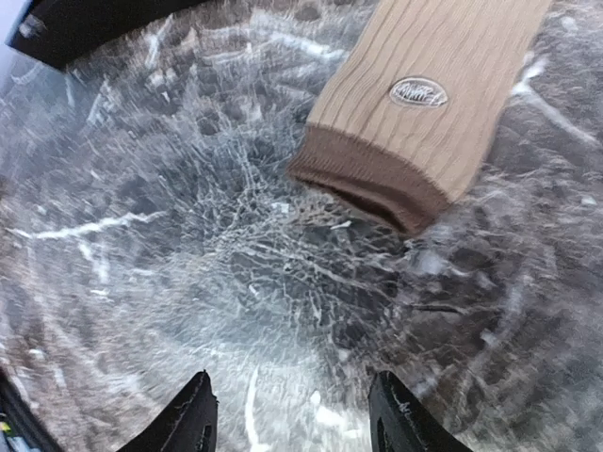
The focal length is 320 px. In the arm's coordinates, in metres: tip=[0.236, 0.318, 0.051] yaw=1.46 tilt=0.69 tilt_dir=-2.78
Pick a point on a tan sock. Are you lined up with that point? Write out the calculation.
Tan sock: pixel (402, 121)
Where the gripper would land, going straight down: (327, 361)
Error right in the image ≈ 0.037 m
Error up in the image ≈ 0.100 m
Image right, in the arm's axes = (cos(yaw), sin(yaw)) = (cos(1.46), sin(1.46)) = (0.111, 0.994)
Image up, in the arm's axes = (-sin(yaw), cos(yaw)) = (-0.994, 0.111)
Move = error right * image right + error up * image up = 0.037 * (0.111, 0.994) + 0.100 * (-0.994, 0.111) = (-0.095, 0.048) m
New position = tip + move = (0.236, 0.318) + (-0.095, 0.048) = (0.141, 0.366) m
Distance to move = sqrt((-0.095)^2 + 0.048^2) = 0.106 m
Lined up (within 0.02 m)? 0.106 >= 0.02, so no
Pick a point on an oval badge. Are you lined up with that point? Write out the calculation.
Oval badge: pixel (419, 91)
Where the gripper would land, going straight down: (327, 361)
Error right in the image ≈ 0.047 m
Error up in the image ≈ 0.114 m
Image right, in the arm's axes = (cos(yaw), sin(yaw)) = (cos(1.46), sin(1.46)) = (0.111, 0.994)
Image up, in the arm's axes = (-sin(yaw), cos(yaw)) = (-0.994, 0.111)
Move = error right * image right + error up * image up = 0.047 * (0.111, 0.994) + 0.114 * (-0.994, 0.111) = (-0.108, 0.059) m
New position = tip + move = (0.236, 0.318) + (-0.108, 0.059) = (0.128, 0.377) m
Distance to move = sqrt((-0.108)^2 + 0.059^2) = 0.123 m
Lined up (within 0.02 m)? 0.123 >= 0.02, so no
